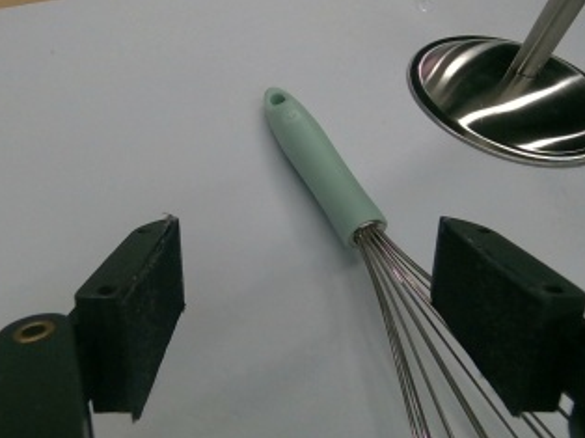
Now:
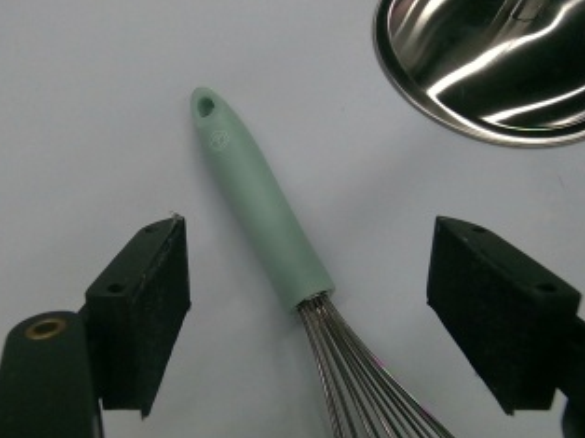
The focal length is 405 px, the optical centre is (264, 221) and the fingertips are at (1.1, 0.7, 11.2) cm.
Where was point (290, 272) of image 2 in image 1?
[347, 205]
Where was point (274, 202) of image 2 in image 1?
[332, 156]
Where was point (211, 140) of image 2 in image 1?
[284, 116]
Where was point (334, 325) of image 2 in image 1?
[390, 253]
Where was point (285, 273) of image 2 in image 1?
[343, 206]
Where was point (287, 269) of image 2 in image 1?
[344, 203]
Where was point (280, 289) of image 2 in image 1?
[336, 224]
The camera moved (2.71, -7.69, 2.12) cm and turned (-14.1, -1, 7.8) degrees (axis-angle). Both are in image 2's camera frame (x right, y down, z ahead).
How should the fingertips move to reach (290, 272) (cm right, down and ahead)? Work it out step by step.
Same point in image 1: (347, 205)
Lens distortion: small
Corrected for the turn = (347, 205) rotated by (14.1, 1, -7.8) degrees = (348, 90)
Disparity in y = 90 − 272 = -182 px
Pixels from centre = 90 − 221 = -131 px
Depth = (focal length × move down − pixels from centre × move ahead) / disparity = (405 × (-7.69) − (-131) × 2.12) / (-182) = (-3114.45 − (-277.72)) / (-182) = -2836.73 / (-182) = 15.6 cm
Right of the camera = (x − centre x) × depth / focal length = (290 − 264) × 15.6 / 405 = 1.0 cm
Down from the camera = (y − centre y) × depth / focal length = (272 − 221) × 15.6 / 405 = 2.0 cm
Offset = (right, down, depth) − fingertips = (1.0, 2.0, 15.6) − (1.1, 0.7, 11.2) = (-0.1, 1.3, 4.4) cm
Between the fingers? no
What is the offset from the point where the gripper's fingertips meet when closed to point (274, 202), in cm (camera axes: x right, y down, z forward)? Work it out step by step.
Same point in image 1: (332, 156)
Lens distortion: small
Corrected for the turn = (332, 156) rotated by (14.1, 1, -7.8) degrees = (327, 37)
Disparity in y = 37 − 202 = -165 px
Pixels from centre = 37 − 221 = -184 px
Depth = (focal length × move down − pixels from centre × move ahead) / disparity = (405 × (-7.69) − (-184) × 2.12) / (-165) = (-3114.45 − (-390.08)) / (-165) = -2724.37 / (-165) = 16.5 cm
Right of the camera = (x − centre x) × depth / focal length = (274 − 264) × 16.5 / 405 = 0.4 cm
Down from the camera = (y − centre y) × depth / focal length = (202 − 221) × 16.5 / 405 = -0.8 cm
Offset = (right, down, depth) − fingertips = (0.4, -0.8, 16.5) − (1.1, 0.7, 11.2) = (-0.7, -1.5, 5.3) cm
Between the fingers? no
